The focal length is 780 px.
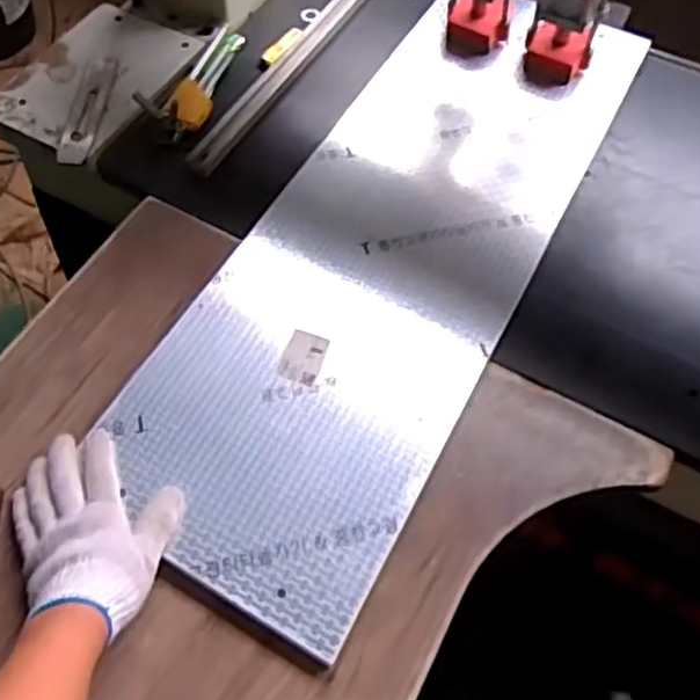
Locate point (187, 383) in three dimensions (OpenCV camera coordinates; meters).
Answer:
(-0.153, 0.030, 0.726)

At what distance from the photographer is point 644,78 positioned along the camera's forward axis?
37.36 inches

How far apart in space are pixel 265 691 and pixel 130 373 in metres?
0.30

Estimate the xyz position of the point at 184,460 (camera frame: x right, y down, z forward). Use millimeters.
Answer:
(-147, 97, 692)

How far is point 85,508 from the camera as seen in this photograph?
0.64m

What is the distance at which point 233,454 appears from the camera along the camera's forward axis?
0.70 m

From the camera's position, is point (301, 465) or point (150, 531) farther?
point (301, 465)

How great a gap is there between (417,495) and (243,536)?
152 millimetres

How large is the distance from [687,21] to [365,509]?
1181 millimetres

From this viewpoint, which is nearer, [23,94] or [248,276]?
[248,276]

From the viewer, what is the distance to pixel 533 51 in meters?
0.95

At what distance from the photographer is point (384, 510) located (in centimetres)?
67.7

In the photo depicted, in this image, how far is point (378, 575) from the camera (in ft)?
2.16

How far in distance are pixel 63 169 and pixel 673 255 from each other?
2.281 ft

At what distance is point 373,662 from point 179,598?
0.16m

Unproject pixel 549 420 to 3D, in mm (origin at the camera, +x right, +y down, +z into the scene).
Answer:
(181, 62, 740)

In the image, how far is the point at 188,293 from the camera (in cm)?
78.6

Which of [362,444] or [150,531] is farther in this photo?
[362,444]

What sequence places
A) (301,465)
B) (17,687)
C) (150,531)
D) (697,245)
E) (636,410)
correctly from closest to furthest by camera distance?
(17,687), (150,531), (301,465), (636,410), (697,245)

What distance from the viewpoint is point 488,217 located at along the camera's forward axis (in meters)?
0.84

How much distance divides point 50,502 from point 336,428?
0.25 meters

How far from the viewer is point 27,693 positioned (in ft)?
1.52

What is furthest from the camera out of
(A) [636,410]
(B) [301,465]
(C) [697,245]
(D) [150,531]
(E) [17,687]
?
(C) [697,245]
